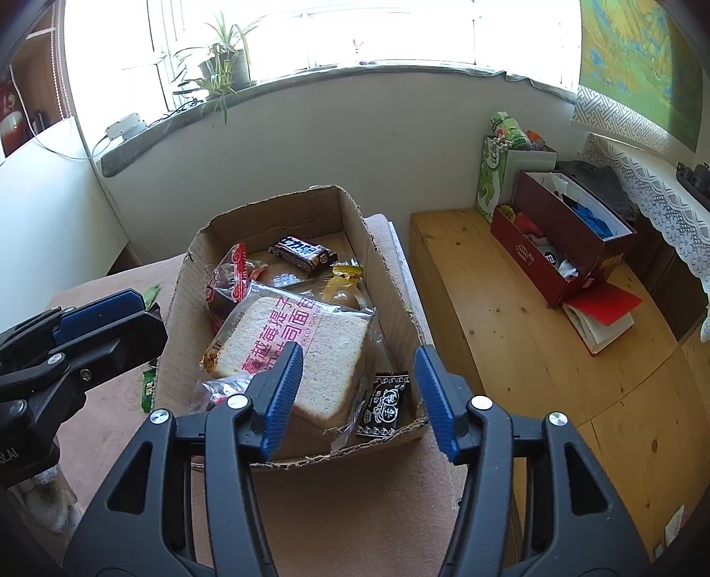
**Depth to the spot at pixel (587, 254), please. No need to be exact.**
41 centimeters

**How far does the spot at pixel (187, 465) lie from the point of view of this shot? No need to be exact.**
6 centimeters

**Which is further into the scene, the spot at pixel (479, 279) or the spot at pixel (264, 366)?**
the spot at pixel (479, 279)

